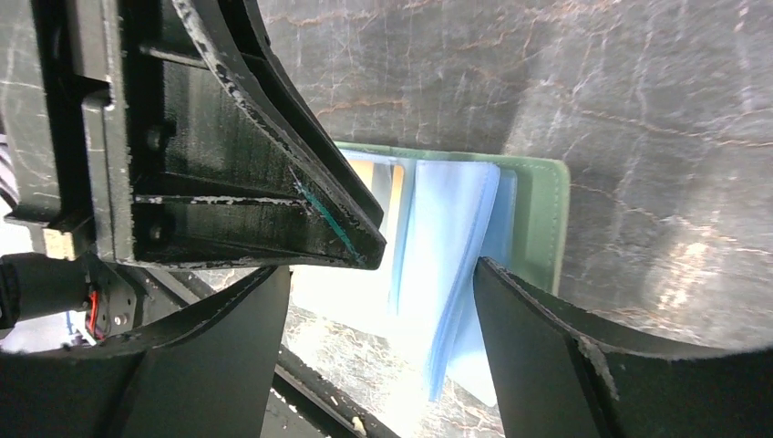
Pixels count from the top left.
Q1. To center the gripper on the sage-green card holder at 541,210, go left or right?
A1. right

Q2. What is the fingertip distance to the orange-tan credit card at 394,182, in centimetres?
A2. 6.2

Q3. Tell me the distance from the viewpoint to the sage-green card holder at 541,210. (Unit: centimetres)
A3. 16.7

